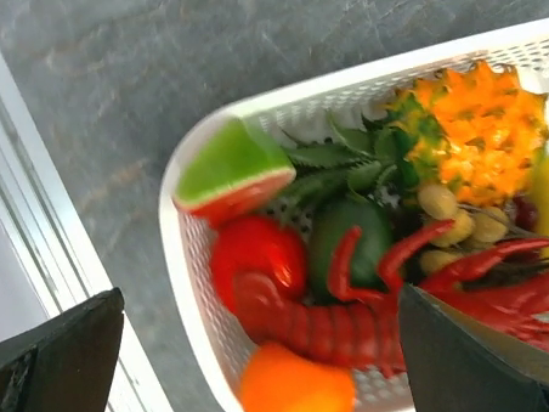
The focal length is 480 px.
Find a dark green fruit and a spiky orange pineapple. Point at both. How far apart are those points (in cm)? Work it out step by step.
Dark green fruit: at (345, 213), depth ≈ 30.3 cm
Spiky orange pineapple: at (474, 128), depth ≈ 29.0 cm
Difference in the image plane ≈ 9.3 cm
Depth difference = 30.3 − 29.0 = 1.3 cm
Distance = √(difference in the image plane² + depth difference²) = √(9.3² + 1.3²) = 9.4 cm
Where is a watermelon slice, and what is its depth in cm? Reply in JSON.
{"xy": [242, 168], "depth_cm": 24.4}
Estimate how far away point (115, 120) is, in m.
0.368
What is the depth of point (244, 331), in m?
0.336
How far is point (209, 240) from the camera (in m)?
0.354
